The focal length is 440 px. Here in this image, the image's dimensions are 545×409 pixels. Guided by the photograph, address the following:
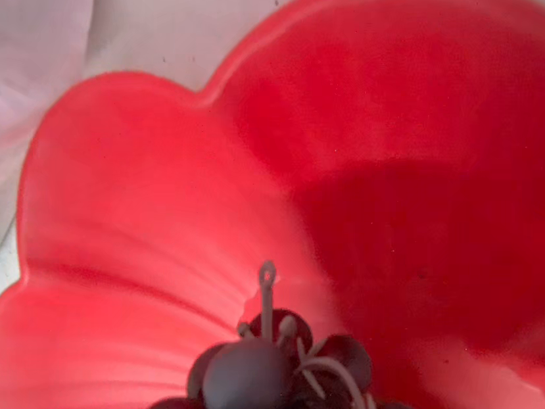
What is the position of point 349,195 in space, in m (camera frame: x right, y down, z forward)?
(0.020, -0.001, 0.115)

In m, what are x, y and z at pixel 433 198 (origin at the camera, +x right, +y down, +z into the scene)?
(0.038, -0.001, 0.103)

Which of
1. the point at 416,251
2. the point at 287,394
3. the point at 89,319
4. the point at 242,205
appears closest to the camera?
the point at 287,394

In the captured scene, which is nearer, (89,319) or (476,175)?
(476,175)

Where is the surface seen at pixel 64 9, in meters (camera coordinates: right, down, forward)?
(-0.065, -0.056, 0.159)

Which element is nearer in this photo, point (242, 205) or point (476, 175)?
point (476, 175)

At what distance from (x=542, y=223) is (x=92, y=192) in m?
0.116

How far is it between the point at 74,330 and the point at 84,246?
0.112 ft

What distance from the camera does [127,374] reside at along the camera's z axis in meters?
0.167

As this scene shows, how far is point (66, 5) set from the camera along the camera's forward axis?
0.159 metres

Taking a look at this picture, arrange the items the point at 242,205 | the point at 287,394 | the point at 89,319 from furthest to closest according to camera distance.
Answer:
1. the point at 89,319
2. the point at 242,205
3. the point at 287,394

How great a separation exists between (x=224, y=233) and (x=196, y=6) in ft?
0.215

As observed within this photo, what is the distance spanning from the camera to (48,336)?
0.512 feet

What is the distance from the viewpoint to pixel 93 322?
0.157 m

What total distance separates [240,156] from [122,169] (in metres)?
0.033

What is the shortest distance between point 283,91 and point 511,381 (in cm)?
9.1

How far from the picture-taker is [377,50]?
104mm

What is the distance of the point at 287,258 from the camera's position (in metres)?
0.135

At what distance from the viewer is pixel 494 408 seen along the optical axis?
0.111 m

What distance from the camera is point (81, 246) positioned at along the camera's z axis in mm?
142

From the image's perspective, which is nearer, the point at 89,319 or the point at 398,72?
the point at 398,72

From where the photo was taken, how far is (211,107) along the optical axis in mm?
117

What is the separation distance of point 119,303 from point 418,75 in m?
0.117
